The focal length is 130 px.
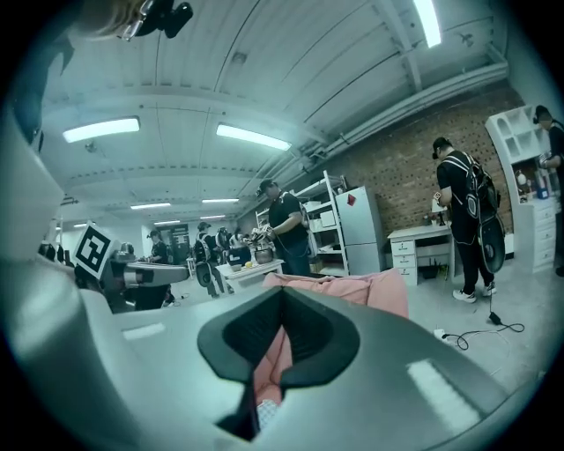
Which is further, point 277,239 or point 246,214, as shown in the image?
point 246,214

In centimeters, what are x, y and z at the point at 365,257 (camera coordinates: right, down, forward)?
(122.6, 57.5, 182.5)

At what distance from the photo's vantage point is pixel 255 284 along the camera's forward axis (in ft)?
4.466

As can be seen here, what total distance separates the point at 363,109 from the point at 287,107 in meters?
1.357

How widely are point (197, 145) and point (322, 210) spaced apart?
106.35 inches

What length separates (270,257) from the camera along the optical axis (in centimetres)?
144.8

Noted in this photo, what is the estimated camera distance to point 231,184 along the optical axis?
3.915 metres

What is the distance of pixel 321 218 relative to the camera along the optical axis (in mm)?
2421

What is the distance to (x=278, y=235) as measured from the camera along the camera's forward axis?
1506mm

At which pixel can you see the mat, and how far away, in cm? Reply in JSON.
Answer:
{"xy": [352, 286], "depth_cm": 46.3}

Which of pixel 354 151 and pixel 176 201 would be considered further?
pixel 176 201

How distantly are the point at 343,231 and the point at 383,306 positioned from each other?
1.876 metres

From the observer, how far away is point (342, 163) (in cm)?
253.0

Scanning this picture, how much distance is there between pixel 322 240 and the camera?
113.93 inches

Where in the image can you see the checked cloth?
[263,412]

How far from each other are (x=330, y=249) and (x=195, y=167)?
133.29 inches

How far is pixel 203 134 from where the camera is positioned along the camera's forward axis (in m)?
1.761

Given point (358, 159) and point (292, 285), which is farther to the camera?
point (358, 159)

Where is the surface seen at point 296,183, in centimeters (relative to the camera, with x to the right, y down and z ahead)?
(30.5, -104.1, 365.6)
